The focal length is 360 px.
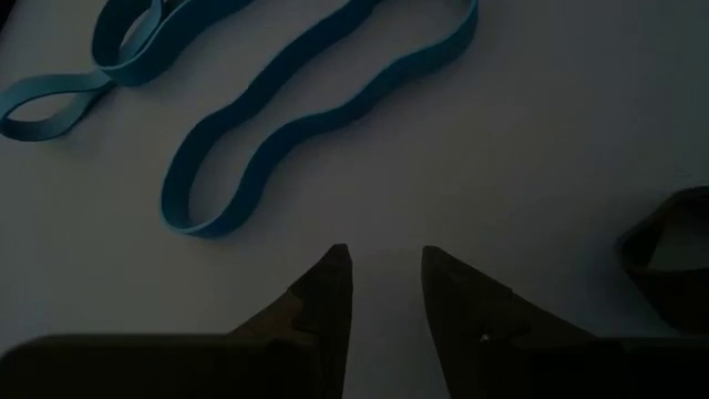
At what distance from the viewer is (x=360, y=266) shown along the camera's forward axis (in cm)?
12.7

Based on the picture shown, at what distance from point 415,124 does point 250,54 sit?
92 millimetres

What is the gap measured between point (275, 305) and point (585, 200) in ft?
0.320

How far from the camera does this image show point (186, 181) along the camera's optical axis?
6.21 inches

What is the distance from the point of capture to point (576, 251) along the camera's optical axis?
10.7 centimetres

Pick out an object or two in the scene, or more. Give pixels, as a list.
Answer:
- blue rubber band [299, 122]

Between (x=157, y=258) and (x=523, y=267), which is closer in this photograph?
(x=523, y=267)

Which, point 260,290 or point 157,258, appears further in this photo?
point 157,258

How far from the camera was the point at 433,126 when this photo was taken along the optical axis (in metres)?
0.132

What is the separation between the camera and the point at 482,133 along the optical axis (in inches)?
4.93

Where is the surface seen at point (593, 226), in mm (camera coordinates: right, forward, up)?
(71, 107, -7)

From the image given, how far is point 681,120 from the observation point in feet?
0.350

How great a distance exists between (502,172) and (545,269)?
3.4 centimetres

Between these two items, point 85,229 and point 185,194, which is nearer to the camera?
point 185,194

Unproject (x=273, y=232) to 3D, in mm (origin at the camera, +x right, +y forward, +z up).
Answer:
(-33, 143, -12)

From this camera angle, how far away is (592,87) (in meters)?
0.117

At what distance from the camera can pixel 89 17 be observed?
0.226m

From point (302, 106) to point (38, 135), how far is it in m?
0.161
